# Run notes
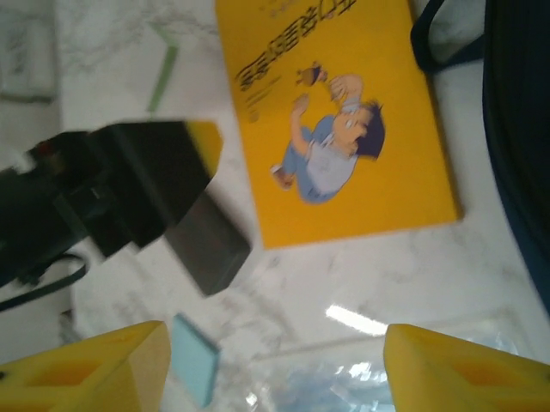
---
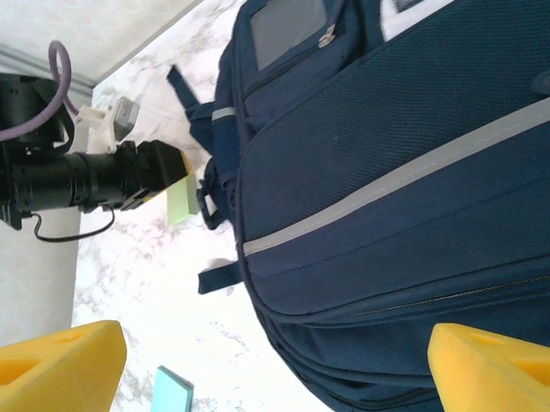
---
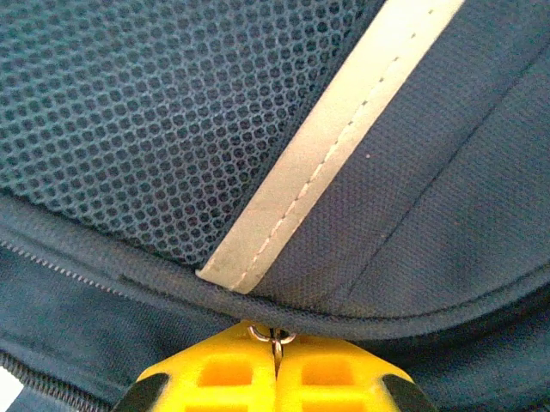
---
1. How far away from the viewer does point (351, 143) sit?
I'd estimate 7.0 cm.
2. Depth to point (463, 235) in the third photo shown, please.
Point (463, 235) in the third photo shown sits about 8.3 cm away.
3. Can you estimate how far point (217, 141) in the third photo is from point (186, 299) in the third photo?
Looks like 3.5 cm.
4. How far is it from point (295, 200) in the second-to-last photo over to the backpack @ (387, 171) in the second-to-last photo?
It's about 6.1 cm.
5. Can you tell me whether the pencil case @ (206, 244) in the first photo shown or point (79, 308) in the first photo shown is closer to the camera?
The closer one is the pencil case @ (206, 244) in the first photo shown.
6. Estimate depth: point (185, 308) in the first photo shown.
The depth is 37.9 cm.
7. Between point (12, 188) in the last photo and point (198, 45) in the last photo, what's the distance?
Roughly 5.0 cm in a straight line.
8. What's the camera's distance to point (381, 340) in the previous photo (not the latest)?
Estimated at 16.5 cm.
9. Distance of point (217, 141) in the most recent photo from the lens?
Point (217, 141) in the most recent photo sits about 7.0 cm away.
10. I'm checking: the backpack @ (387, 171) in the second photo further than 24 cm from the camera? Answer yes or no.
no
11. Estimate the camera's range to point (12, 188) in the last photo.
Close to 7.1 cm.
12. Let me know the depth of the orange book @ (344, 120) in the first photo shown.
Roughly 21.3 cm.
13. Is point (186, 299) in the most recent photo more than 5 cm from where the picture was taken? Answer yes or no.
yes
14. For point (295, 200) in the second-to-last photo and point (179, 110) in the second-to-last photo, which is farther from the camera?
That would be point (179, 110) in the second-to-last photo.
